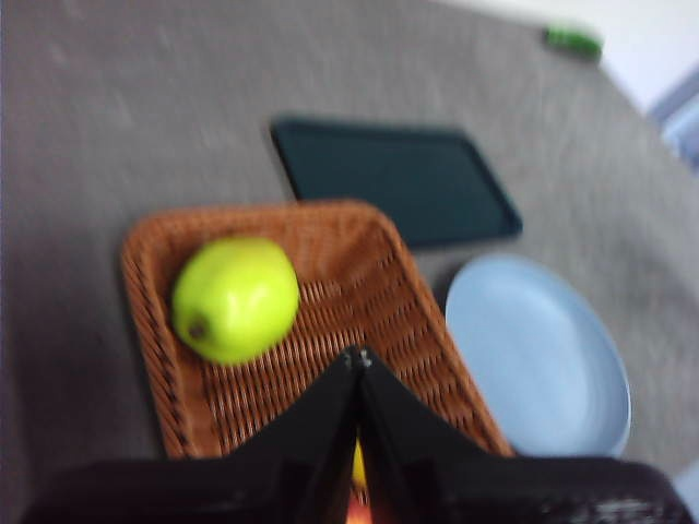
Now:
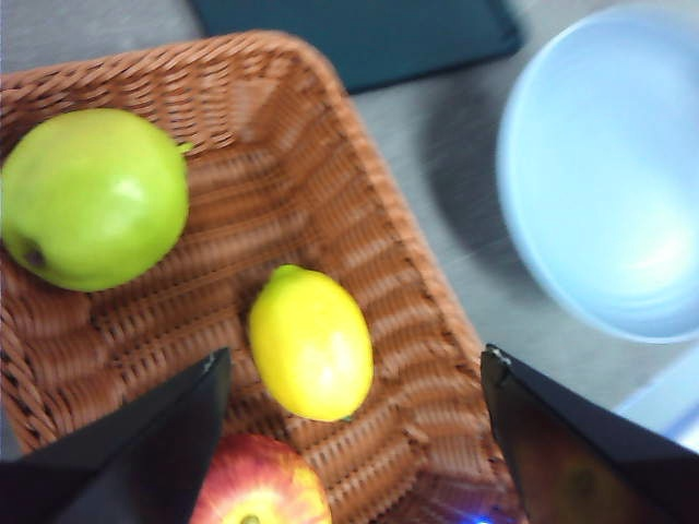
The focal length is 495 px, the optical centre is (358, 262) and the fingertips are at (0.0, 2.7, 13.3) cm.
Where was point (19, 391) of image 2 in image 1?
[179, 426]
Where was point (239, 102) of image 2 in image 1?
[326, 247]
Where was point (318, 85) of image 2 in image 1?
[386, 239]
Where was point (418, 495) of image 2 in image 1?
out of view
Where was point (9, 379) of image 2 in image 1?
[173, 415]
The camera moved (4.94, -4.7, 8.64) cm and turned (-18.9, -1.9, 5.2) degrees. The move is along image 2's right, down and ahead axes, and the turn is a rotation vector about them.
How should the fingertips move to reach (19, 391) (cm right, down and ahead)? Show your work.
In image 1: (179, 426)
Lens distortion: small
Without the rotation = (179, 426) rotated by (18.9, 1.9, -5.2) degrees = (214, 270)
Parallax in x = 214 - 19 = 195 px
Pixels from centre = 214 - 358 = -144 px
Depth = (focal length * move right - pixels from centre * move ahead) / parallax = (495 * 4.94 - (-144) * 8.64) / 195 = (2445.3 - (-1244.16)) / 195 = 3689.46 / 195 = 18.9 cm
Right of the camera = (x - centre x) * depth / focal length = (19 - 358) * 18.9 / 495 = -12.9 cm
Down from the camera = (y - centre y) * depth / focal length = (391 - 262) * 18.9 / 495 = 4.9 cm
From the fingertips = (right, down, depth) - fingertips = (-12.9, 4.9, 18.9) - (0.0, 2.7, 13.3) = (-12.9, 2.2, 5.6) cm
Between the fingers? no
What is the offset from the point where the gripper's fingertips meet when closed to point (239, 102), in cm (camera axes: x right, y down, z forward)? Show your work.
In image 1: (326, 247)
Lens distortion: small
Without the rotation = (326, 247) rotated by (18.9, 1.9, -5.2) degrees = (332, 79)
Parallax in x = 332 - 239 = 93 px
Pixels from centre = 332 - 358 = -26 px
Depth = (focal length * move right - pixels from centre * move ahead) / parallax = (495 * 4.94 - (-26) * 8.64) / 93 = (2445.3 - (-224.64)) / 93 = 2669.94 / 93 = 28.7 cm
Right of the camera = (x - centre x) * depth / focal length = (239 - 358) * 28.7 / 495 = -6.9 cm
Down from the camera = (y - centre y) * depth / focal length = (102 - 262) * 28.7 / 495 = -9.3 cm
From the fingertips = (right, down, depth) - fingertips = (-6.9, -9.3, 28.7) - (0.0, 2.7, 13.3) = (-6.9, -12.0, 15.4) cm
Between the fingers? no
